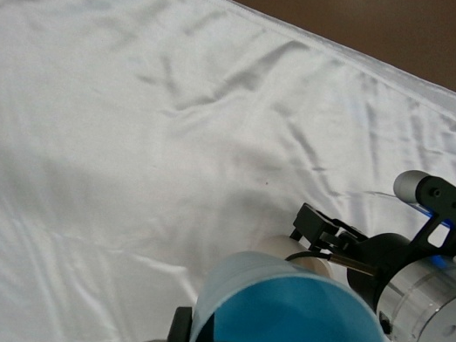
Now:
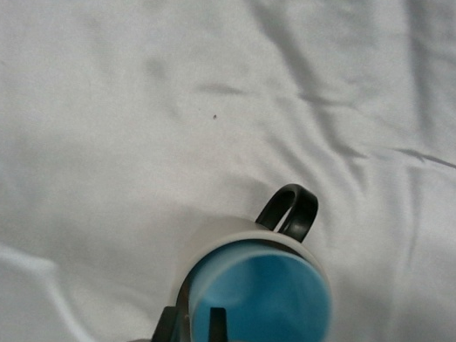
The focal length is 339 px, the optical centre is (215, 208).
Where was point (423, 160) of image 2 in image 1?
[375, 195]
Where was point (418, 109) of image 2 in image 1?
[373, 168]
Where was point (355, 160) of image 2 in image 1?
[340, 198]
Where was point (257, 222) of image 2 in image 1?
[291, 237]
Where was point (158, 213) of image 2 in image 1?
[238, 236]
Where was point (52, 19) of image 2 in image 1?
[179, 140]
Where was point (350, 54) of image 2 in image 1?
[337, 143]
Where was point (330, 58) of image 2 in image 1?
[326, 146]
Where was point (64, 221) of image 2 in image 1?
[189, 245]
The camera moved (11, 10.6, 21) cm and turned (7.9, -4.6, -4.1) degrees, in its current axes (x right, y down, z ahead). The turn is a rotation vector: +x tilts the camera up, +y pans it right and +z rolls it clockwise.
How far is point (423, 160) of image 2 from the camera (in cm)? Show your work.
In image 1: (375, 195)
Lens distortion: small
Corrected for the turn = (375, 195) rotated by (-7.9, 4.6, 4.1) degrees = (410, 255)
Parallax in y = 255 − 160 = 95 px
Pixels from centre = 255 − 208 = 47 px
Depth = (focal length × move down − pixels from centre × move ahead) ÷ parallax = (339 × 10.6 − 47 × 21) ÷ 95 = (3593.4 − 987) ÷ 95 = 2606.4 ÷ 95 = 27.4 cm
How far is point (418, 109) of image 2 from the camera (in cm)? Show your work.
In image 1: (373, 168)
Lens distortion: small
Corrected for the turn = (373, 168) rotated by (-7.9, 4.6, 4.1) degrees = (408, 227)
Parallax in y = 227 − 109 = 118 px
Pixels from centre = 227 − 208 = 19 px
Depth = (focal length × move down − pixels from centre × move ahead) ÷ parallax = (339 × 10.6 − 19 × 21) ÷ 118 = (3593.4 − 399) ÷ 118 = 3194.4 ÷ 118 = 27.1 cm
